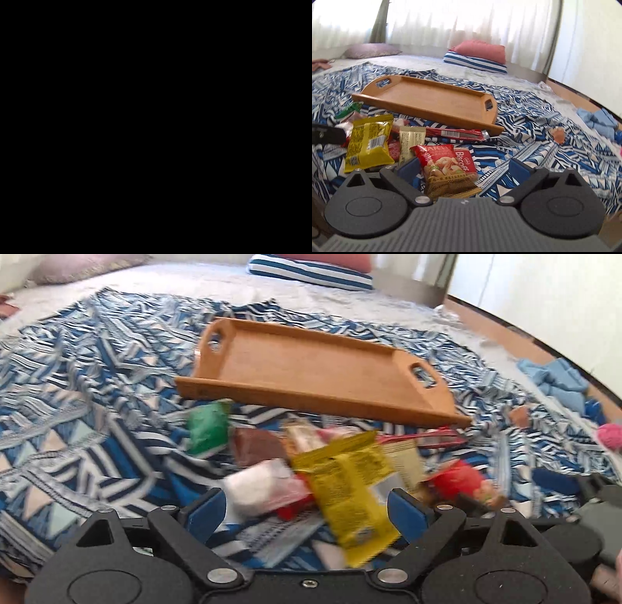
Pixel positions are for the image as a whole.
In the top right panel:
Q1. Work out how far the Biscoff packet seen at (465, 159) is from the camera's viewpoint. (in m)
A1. Roughly 0.208 meters.

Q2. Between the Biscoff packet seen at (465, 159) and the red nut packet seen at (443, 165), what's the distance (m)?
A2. Close to 0.064 meters.

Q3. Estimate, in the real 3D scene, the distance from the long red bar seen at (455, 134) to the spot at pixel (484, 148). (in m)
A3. Roughly 0.056 meters.

